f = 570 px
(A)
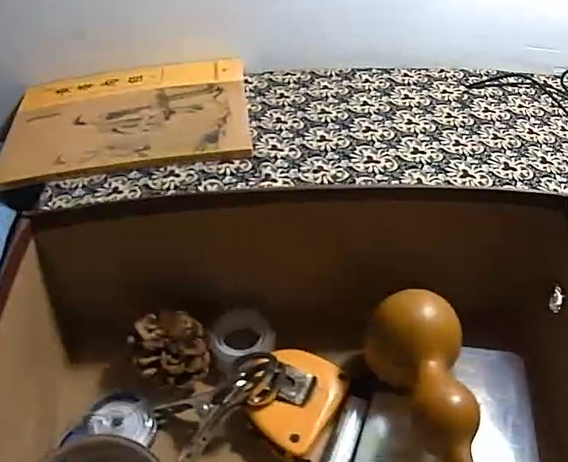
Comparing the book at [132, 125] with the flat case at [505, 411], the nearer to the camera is the flat case.
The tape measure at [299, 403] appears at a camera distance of 12.0 in.
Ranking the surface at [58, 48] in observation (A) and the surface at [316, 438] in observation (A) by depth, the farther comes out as the surface at [58, 48] in observation (A).
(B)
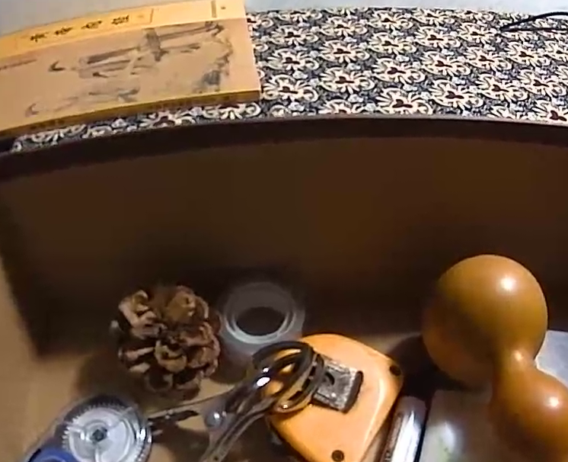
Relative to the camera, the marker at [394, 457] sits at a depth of 8.6 in.
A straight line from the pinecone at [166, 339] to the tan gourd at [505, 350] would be 5.5 in long.
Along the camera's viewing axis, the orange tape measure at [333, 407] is 8.9 in out.
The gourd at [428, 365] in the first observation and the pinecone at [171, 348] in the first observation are 5.6 in apart.
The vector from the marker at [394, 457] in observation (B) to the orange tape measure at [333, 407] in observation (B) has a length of 1.3 in.
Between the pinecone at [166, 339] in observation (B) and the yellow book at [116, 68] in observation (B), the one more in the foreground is the pinecone.
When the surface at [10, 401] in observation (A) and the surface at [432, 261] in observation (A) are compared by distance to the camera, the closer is the surface at [10, 401] in observation (A).
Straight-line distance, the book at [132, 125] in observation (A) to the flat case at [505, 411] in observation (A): 16.4 in.
